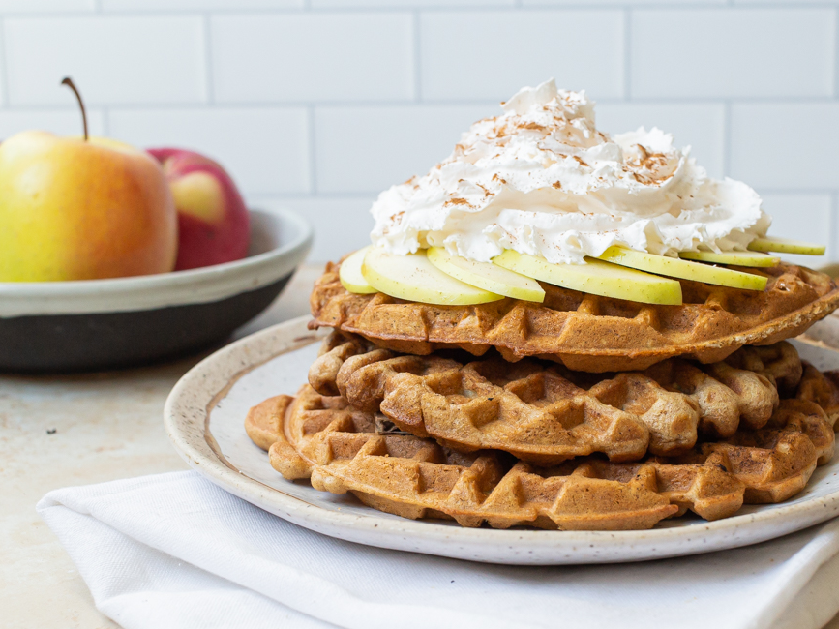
Is the top waffle seen at (589,323) in front of the yellow apple seen at (72,212), as seen from the camera?
(A) Yes (B) No
Answer:
(A) Yes
Depth reading at the ceramic plate?
(A) 0.805 metres (B) 0.420 metres
Answer:
(B) 0.420 metres
What's the depth to the green apple slice seen at (595,280)?
(A) 0.433 metres (B) 1.587 metres (C) 0.226 metres (D) 0.829 metres
Answer:
(A) 0.433 metres
Find the distance between the top waffle seen at (589,323) and point (597,261).
Answer:
0.025 metres
Can you tell how far point (584,194) is from the camera?
(A) 0.224 metres (B) 0.055 metres (C) 0.111 metres (D) 0.451 metres
Answer:
(D) 0.451 metres
